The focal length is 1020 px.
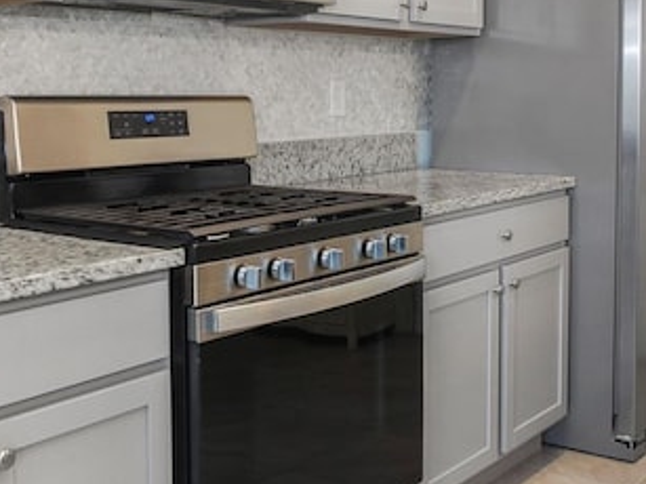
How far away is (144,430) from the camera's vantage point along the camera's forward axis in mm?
1811

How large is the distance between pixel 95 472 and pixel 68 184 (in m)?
0.75

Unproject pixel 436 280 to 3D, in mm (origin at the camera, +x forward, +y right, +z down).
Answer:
(2624, 293, 100)

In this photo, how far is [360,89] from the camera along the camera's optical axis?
334cm

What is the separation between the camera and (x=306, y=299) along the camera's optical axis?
80.0 inches

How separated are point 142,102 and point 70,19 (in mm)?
246

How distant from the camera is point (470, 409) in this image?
2794 millimetres

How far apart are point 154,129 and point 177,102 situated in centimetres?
12

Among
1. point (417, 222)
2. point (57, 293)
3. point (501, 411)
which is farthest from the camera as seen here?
point (501, 411)

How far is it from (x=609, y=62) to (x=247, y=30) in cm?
113

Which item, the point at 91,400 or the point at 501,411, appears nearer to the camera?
the point at 91,400

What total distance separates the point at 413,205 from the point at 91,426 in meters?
0.98

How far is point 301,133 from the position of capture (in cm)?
311

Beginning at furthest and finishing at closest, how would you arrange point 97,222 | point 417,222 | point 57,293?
point 417,222 → point 97,222 → point 57,293

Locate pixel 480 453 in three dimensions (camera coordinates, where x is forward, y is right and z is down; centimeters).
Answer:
(285, 44, 59)

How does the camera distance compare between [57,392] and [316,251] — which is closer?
[57,392]

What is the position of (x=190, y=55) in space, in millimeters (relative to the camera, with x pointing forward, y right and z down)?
(2707, -349, -493)

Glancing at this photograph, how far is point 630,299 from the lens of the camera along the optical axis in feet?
10.4

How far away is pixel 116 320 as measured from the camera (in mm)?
1742

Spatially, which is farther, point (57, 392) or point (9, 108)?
point (9, 108)

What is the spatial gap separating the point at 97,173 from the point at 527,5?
5.31 feet

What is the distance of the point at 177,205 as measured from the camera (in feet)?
7.35

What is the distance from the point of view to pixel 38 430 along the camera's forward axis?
5.35 feet
